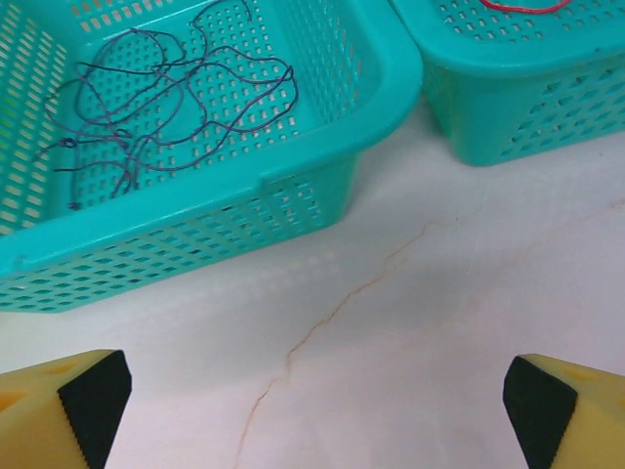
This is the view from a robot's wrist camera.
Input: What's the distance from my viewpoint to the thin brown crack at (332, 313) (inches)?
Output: 7.8 inches
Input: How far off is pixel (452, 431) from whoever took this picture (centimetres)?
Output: 16.2 centimetres
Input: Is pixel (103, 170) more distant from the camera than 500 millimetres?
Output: No
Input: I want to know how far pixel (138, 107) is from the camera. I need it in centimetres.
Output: 30.6 centimetres
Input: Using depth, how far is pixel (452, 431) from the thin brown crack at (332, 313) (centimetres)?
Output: 7.5 centimetres
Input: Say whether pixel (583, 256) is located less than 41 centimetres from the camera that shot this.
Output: Yes
